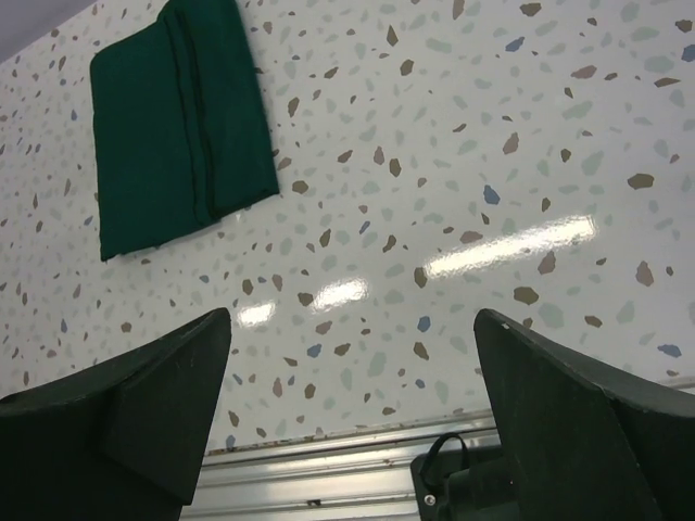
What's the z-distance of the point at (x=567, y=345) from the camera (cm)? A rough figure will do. 37 centimetres
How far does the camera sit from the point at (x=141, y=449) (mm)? 88 millimetres
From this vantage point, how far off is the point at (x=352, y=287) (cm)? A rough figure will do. 45 centimetres
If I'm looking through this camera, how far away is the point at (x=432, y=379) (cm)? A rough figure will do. 40 centimetres
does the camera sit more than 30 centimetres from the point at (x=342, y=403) yes
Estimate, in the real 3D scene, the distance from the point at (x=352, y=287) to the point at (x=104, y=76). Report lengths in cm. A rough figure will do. 50 centimetres
